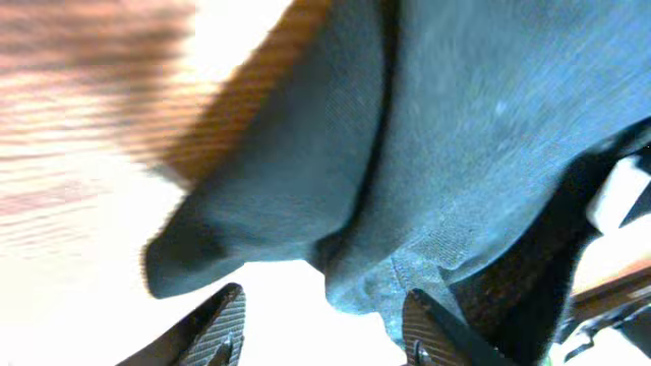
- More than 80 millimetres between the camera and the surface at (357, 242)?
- yes
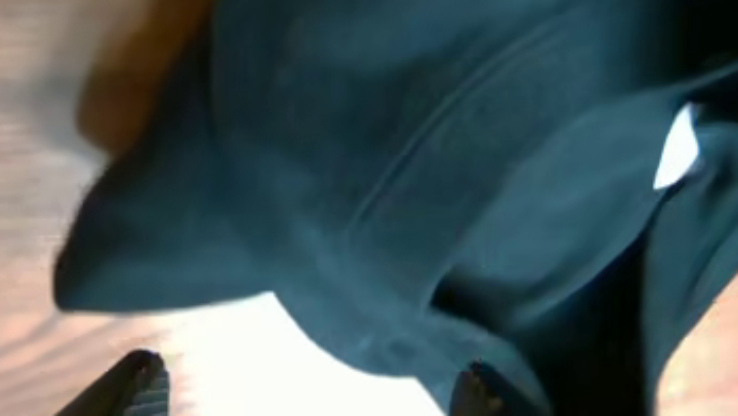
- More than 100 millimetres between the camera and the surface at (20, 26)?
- yes
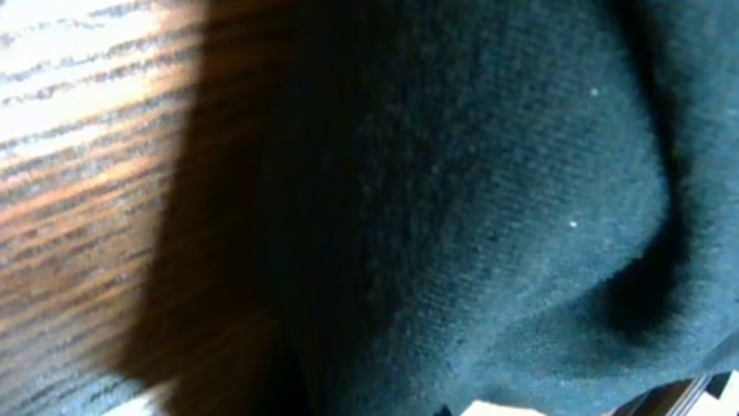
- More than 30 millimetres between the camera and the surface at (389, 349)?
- yes
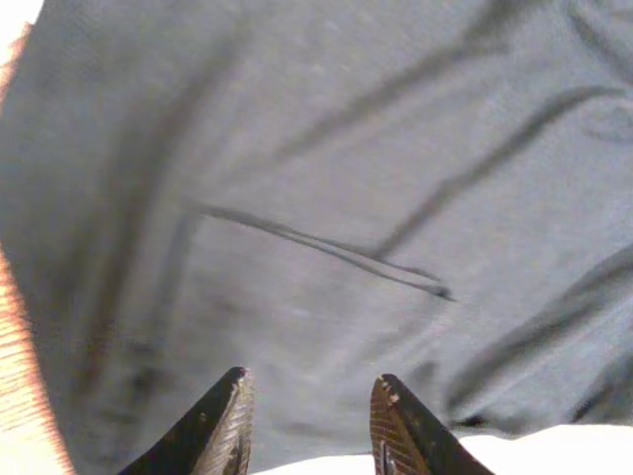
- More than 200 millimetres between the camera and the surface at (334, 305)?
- yes
